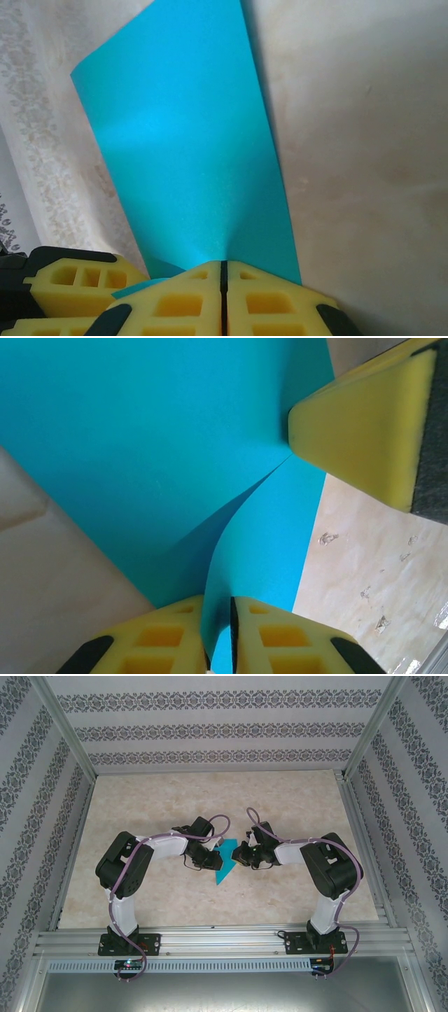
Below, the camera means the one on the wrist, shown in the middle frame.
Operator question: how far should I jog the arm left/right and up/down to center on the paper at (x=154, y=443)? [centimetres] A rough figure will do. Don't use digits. Left: two centimetres and up: six centimetres
